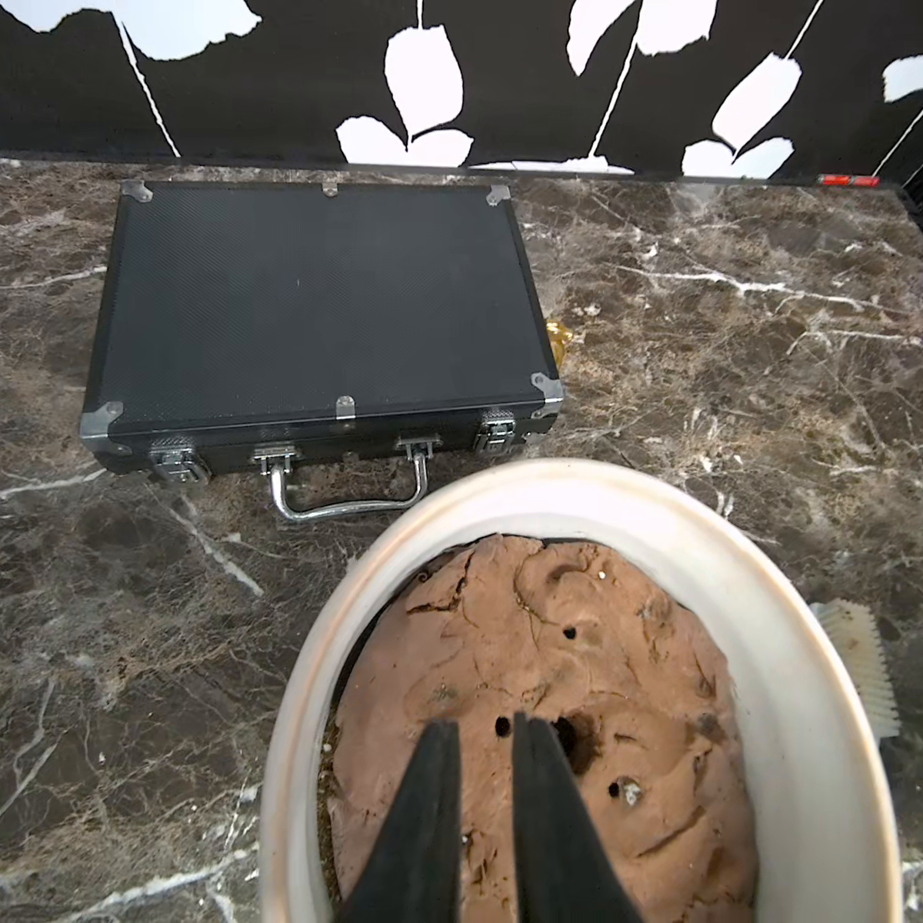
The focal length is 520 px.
the black case @ 321,321 end-to-end length ... 29.0 cm
the black case @ 321,321 physical width ... 20.7 cm
spatial distance the black case @ 321,321 to the metal handle @ 418,453 ... 10.6 cm
